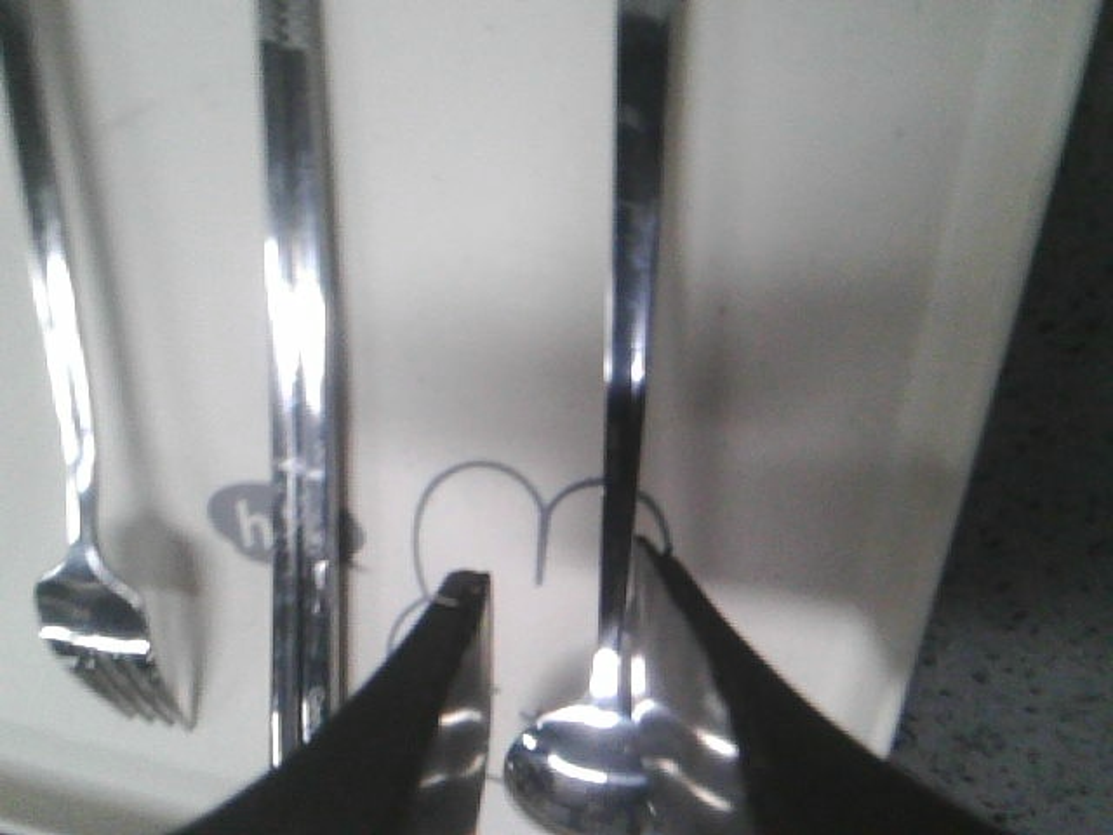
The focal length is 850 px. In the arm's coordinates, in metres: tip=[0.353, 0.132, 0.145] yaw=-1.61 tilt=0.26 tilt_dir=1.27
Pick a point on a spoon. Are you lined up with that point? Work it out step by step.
Spoon: at (578, 778)
Going straight down, the gripper lands at: (619, 524)
Error right in the picture: about -0.008 m
Error up in the picture: about -0.052 m
Picture right, in the arm's axes = (cos(yaw), sin(yaw)) = (cos(-1.61), sin(-1.61)) = (-0.039, -0.999)
Picture up, in the arm's axes = (-sin(yaw), cos(yaw)) = (0.999, -0.039)
Move = error right * picture right + error up * picture up = -0.008 * (-0.039, -0.999) + (-0.052) * (0.999, -0.039) = (-0.052, 0.010) m
Target = tip + move = (0.353, 0.132) + (-0.052, 0.010) = (0.301, 0.142) m
Length of the move = sqrt((-0.052)^2 + 0.010^2) = 0.053 m
Lined up (within 0.02 m)? 0.053 >= 0.02, so no
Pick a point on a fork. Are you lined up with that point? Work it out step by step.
Fork: at (94, 627)
Going straight down, the gripper lands at: (619, 524)
Error right in the picture: about -0.096 m
Error up in the picture: about -0.022 m
Picture right, in the arm's axes = (cos(yaw), sin(yaw)) = (cos(-1.61), sin(-1.61)) = (-0.039, -0.999)
Picture up, in the arm's axes = (-sin(yaw), cos(yaw)) = (0.999, -0.039)
Move = error right * picture right + error up * picture up = -0.096 * (-0.039, -0.999) + (-0.022) * (0.999, -0.039) = (-0.018, 0.097) m
Target = tip + move = (0.353, 0.132) + (-0.018, 0.097) = (0.335, 0.229) m
Length of the move = sqrt((-0.018)^2 + 0.097^2) = 0.099 m
Lined up (within 0.02 m)? 0.099 >= 0.02, so no
